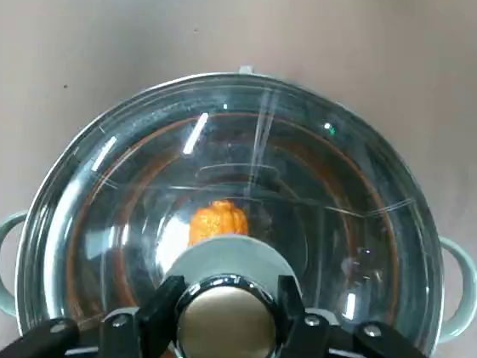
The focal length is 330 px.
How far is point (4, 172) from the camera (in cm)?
32.0
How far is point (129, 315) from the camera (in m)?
0.11
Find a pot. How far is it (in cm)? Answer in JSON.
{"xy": [469, 284], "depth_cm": 20.0}
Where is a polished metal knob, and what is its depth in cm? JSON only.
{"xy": [226, 337], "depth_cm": 12.3}
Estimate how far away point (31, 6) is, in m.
0.32
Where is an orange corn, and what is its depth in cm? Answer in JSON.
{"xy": [218, 220], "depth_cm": 23.5}
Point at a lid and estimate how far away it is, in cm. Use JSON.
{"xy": [315, 189], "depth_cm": 23.0}
